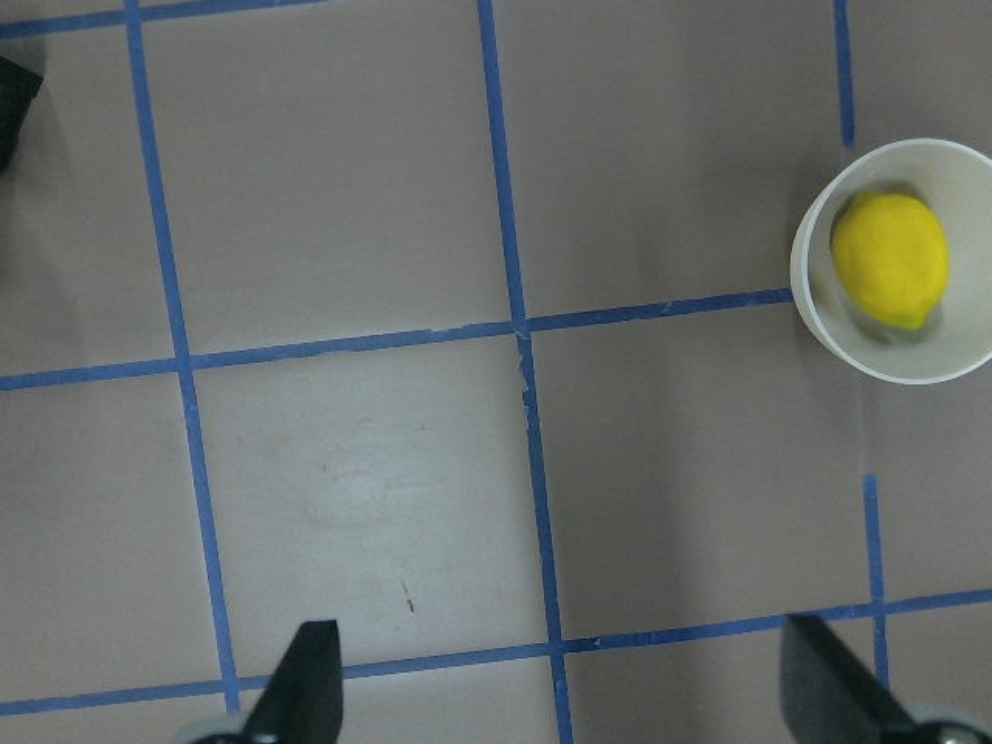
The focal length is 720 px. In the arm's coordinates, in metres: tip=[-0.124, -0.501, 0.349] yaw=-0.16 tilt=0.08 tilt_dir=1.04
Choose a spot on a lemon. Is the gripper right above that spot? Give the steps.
Lemon: at (890, 244)
Where the gripper would land: (508, 434)
Gap right in the image ≈ 0.243 m
Gap up in the image ≈ 0.122 m
Image right, in the arm's axes = (cos(yaw), sin(yaw)) = (cos(-0.16), sin(-0.16)) = (0.987, -0.159)
Image up, in the arm's axes = (-sin(yaw), cos(yaw)) = (0.159, 0.987)
Move = gap right × image right + gap up × image up = 0.243 × (0.987, -0.159) + 0.122 × (0.159, 0.987) = (0.259, 0.082) m
Goal = tip + move = (-0.124, -0.501) + (0.259, 0.082) = (0.135, -0.419) m
Length of the move = √(0.259² + 0.082²) = 0.272 m
Lined up (within 0.02 m)? 0.272 ≥ 0.02, so no
